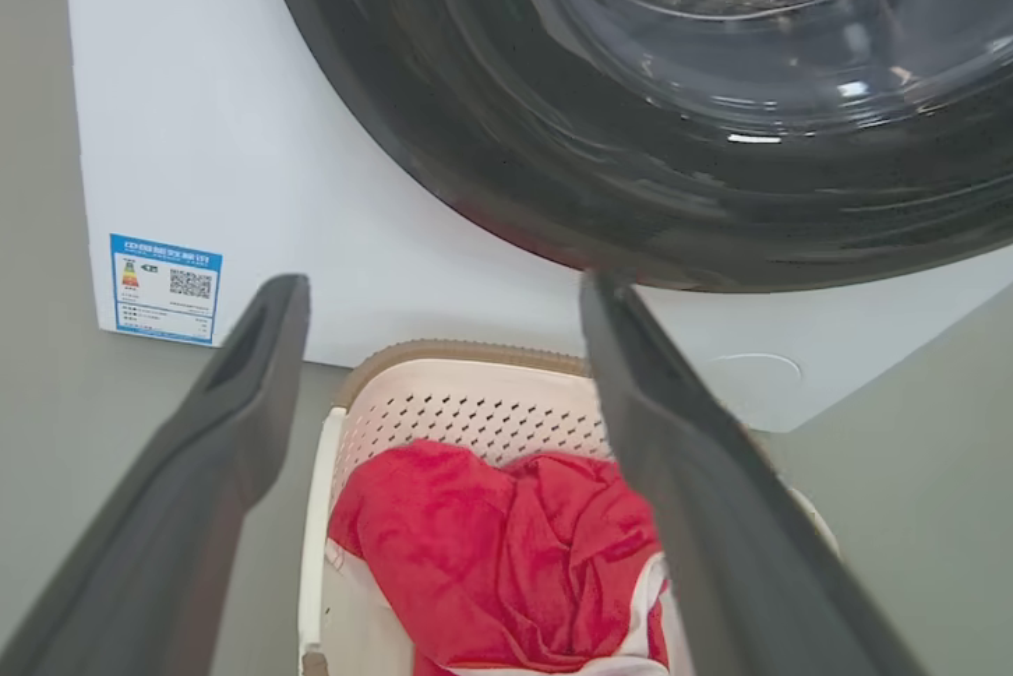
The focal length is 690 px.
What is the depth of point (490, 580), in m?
0.46
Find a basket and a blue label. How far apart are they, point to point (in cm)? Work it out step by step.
Basket: pixel (486, 397), depth ~ 48.3 cm
Blue label: pixel (162, 275), depth ~ 46.6 cm
Offset in the image plane ~ 23.8 cm
Depth offset = 48.3 - 46.6 = 1.7 cm
Total distance = sqrt(offset in the image plane**2 + depth offset**2) = sqrt(23.8**2 + 1.7**2) = 23.9 cm
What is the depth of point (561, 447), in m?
0.53
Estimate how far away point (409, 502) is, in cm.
48.2
